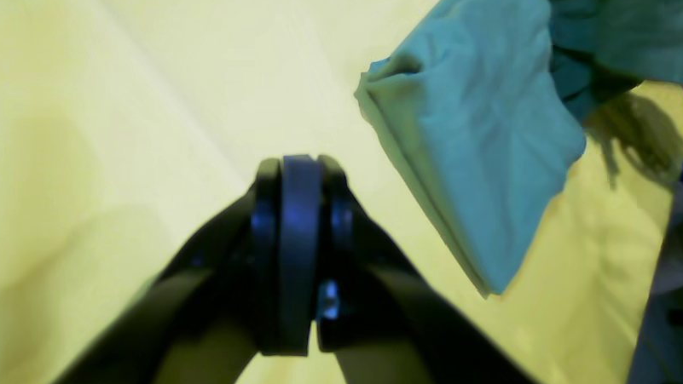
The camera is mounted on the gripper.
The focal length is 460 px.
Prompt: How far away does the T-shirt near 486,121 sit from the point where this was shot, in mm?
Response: 321 millimetres.

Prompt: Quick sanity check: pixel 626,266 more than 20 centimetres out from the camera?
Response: Yes.

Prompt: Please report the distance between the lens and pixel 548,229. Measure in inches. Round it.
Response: 14 inches.

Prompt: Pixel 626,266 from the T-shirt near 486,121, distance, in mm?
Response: 180 millimetres.

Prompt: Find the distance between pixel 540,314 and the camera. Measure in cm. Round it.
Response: 30 centimetres.

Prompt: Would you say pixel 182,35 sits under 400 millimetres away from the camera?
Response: Yes.

